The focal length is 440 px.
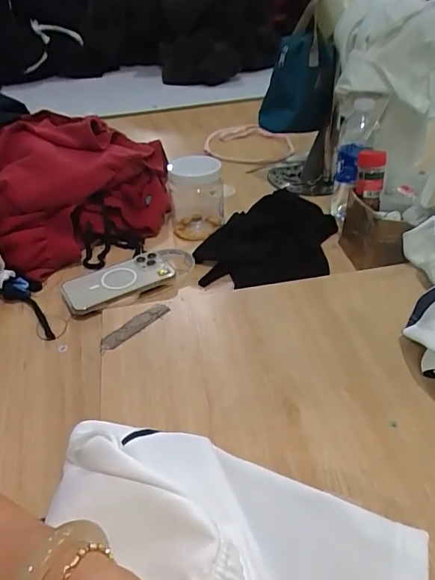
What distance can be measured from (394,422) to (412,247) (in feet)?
0.904

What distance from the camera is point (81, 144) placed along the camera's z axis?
769 millimetres

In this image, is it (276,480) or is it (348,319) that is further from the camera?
(348,319)

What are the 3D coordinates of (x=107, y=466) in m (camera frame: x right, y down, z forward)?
(-0.071, 0.114, 0.287)

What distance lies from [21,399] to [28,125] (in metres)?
0.467

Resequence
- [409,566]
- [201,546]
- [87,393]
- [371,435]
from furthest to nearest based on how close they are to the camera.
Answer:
[87,393]
[371,435]
[409,566]
[201,546]

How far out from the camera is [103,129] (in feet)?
2.599

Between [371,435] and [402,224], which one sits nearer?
[371,435]

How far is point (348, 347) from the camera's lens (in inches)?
20.08

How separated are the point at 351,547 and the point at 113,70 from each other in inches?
72.29

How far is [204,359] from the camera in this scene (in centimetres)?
50.1

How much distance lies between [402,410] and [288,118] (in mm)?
584

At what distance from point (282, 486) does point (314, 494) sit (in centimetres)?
2.6

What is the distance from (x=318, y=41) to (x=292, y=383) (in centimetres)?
62.8

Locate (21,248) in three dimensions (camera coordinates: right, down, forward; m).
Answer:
(-0.306, -0.065, 0.694)

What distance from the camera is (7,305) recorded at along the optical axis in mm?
658

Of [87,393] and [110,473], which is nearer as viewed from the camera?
[110,473]

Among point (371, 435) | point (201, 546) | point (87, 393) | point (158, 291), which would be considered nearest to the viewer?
point (201, 546)

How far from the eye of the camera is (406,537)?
1.010 feet

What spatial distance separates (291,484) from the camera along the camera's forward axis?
349 millimetres

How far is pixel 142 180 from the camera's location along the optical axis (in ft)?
2.621

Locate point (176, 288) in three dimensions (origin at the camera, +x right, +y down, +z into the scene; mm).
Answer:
(-62, -2, 677)

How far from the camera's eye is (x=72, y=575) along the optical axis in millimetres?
196
